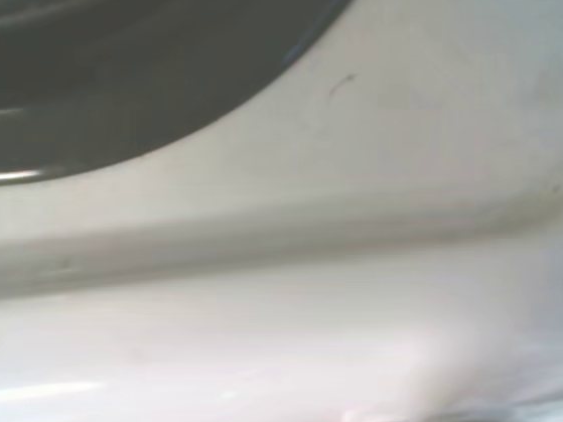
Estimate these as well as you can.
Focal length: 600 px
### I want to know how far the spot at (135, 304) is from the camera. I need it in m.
Maybe 0.108m.

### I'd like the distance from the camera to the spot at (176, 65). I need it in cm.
I'd estimate 12.0cm.

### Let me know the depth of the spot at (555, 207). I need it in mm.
I'd estimate 114mm.

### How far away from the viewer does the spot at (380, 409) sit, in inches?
I'd say 4.9in.

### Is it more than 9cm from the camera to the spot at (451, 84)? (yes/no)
Yes

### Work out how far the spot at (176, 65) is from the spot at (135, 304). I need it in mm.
It's about 47mm.

